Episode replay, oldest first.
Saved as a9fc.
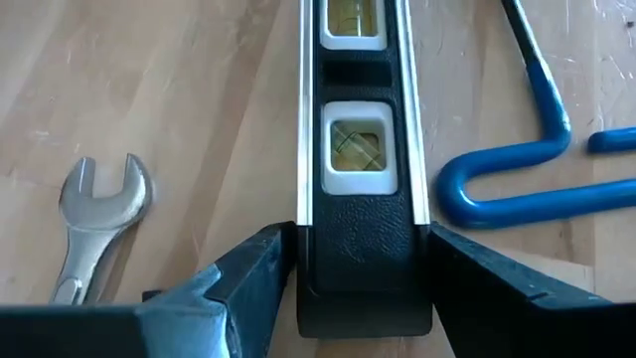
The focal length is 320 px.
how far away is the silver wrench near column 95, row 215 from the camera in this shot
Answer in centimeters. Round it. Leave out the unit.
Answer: 10
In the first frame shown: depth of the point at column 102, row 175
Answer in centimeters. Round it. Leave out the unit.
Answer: 11
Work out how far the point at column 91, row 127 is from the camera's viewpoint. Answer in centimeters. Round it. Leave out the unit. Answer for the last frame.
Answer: 11
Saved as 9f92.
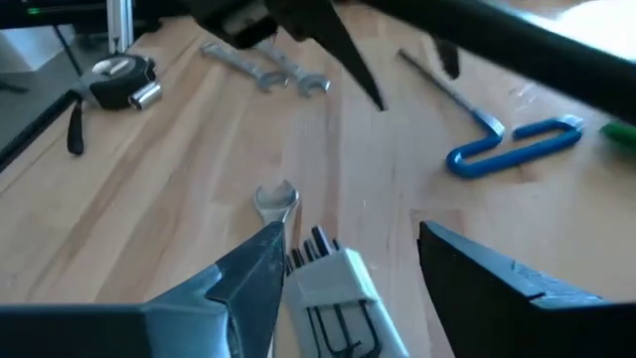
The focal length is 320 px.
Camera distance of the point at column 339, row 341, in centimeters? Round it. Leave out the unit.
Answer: 14
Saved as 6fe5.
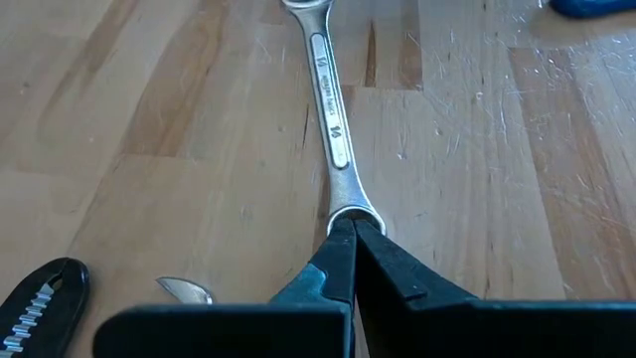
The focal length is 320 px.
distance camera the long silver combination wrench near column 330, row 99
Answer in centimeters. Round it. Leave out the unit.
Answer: 15
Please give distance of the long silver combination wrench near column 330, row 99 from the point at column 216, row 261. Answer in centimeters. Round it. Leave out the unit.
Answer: 8
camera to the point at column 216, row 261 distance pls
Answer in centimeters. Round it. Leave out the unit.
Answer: 12
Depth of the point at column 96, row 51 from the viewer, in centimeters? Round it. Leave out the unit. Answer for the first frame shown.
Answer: 12
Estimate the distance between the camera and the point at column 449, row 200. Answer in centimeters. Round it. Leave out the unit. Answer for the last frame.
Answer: 13
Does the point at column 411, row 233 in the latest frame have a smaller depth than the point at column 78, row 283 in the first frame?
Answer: No
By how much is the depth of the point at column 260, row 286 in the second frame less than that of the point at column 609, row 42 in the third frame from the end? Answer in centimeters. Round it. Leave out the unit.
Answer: 5
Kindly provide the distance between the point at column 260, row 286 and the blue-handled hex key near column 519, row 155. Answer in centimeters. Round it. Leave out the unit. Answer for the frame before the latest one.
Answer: 21
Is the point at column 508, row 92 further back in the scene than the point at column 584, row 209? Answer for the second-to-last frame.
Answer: Yes
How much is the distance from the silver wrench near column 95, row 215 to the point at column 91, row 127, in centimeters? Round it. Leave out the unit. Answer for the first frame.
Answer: 3
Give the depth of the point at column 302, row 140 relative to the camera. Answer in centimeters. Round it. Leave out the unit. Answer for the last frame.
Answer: 14
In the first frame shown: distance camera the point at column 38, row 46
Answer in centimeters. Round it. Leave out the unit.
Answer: 12
